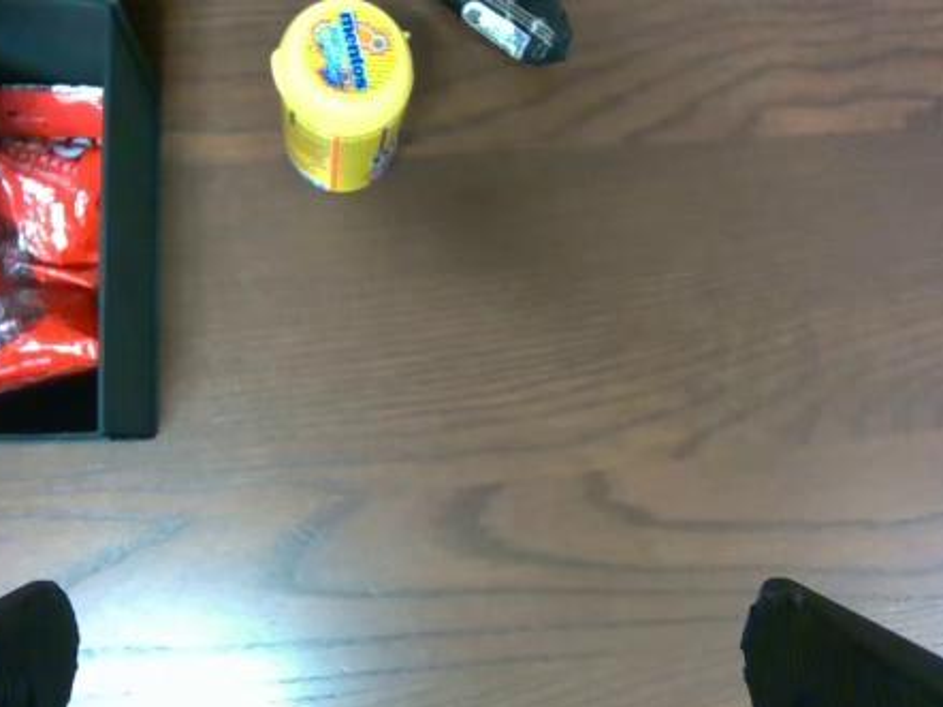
- To centre the red snack bag at column 1, row 334 in the next shot, should the wrist yaw left or right?
= left
- Which way should the wrist camera pan, left or right, to push the red snack bag at column 1, row 334 out of the image soonest?
= right
